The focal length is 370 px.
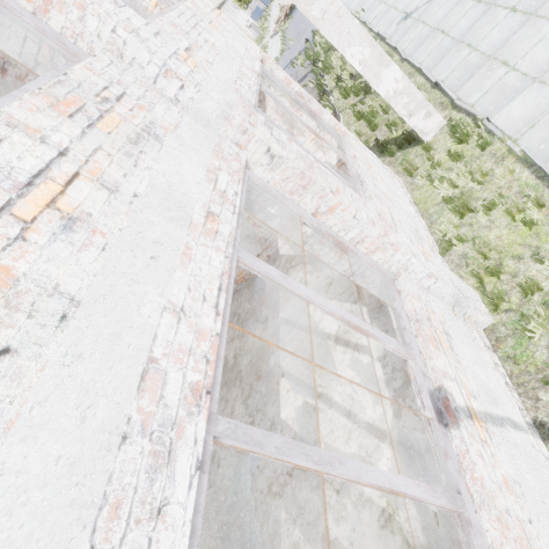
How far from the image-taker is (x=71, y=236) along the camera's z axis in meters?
1.70

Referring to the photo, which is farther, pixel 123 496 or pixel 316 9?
pixel 316 9

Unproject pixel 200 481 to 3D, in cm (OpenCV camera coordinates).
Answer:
(-28, 82, 146)

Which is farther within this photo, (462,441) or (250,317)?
(250,317)

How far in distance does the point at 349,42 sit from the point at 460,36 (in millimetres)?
4508

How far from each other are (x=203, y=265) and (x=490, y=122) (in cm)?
747

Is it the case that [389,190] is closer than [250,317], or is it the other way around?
[389,190]

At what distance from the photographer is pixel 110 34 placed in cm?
300

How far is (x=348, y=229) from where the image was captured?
160 inches

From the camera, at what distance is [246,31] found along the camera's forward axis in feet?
226

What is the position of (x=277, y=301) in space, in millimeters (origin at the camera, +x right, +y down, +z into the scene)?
(105, 631, 8336)

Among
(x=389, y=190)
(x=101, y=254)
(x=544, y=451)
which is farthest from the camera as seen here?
(x=389, y=190)

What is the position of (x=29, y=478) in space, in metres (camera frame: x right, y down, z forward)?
(-0.67, 0.57, 1.07)

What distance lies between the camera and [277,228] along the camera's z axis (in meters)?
4.07

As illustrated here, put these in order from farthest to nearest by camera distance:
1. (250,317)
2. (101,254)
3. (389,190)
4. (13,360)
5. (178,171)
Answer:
(250,317) > (389,190) > (178,171) > (101,254) > (13,360)

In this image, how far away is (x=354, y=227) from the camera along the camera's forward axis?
4.04 metres

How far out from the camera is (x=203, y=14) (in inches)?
232

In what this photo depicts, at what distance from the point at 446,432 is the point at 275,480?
345 cm

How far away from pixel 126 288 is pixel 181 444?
28.0 inches

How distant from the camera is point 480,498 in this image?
7.99 ft

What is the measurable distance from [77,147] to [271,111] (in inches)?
244

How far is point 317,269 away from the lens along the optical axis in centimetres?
751

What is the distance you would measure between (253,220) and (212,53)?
4.62 meters
